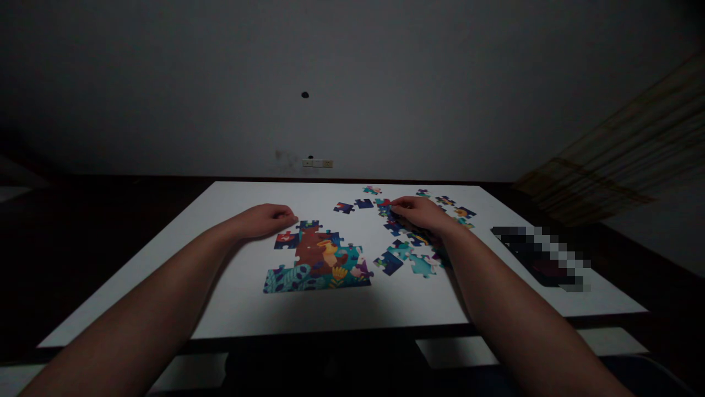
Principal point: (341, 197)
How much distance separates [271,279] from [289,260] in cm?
4.7

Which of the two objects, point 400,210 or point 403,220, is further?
point 403,220

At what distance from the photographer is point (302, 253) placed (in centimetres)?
33.9

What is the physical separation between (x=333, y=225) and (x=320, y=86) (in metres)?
1.110

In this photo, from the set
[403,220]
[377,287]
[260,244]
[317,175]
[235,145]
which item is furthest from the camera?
[317,175]

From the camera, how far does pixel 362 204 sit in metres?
0.476

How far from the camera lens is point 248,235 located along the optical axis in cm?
32.2

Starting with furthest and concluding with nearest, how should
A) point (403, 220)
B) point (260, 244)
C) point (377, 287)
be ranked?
point (403, 220) → point (260, 244) → point (377, 287)

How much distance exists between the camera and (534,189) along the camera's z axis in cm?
162.7

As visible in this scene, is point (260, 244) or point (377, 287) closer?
point (377, 287)

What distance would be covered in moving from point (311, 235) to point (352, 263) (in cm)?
11.5

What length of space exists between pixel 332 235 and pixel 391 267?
144mm

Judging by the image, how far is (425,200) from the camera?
0.375m

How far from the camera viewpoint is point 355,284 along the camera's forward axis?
293 millimetres

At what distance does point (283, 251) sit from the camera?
1.116ft

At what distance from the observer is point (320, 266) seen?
0.316 meters

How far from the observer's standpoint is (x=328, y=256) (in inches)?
13.15

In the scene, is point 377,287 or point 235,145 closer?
point 377,287

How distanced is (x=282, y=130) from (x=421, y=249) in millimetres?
1257

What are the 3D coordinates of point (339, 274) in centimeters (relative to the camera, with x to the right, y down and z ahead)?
(-0.4, 18.5, 30.6)

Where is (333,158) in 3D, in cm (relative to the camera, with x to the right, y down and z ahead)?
(-6.2, -40.8, 138.0)

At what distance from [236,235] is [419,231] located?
1.270 feet

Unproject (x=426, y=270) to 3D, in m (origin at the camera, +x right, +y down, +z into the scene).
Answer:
(0.161, 0.187, 0.323)
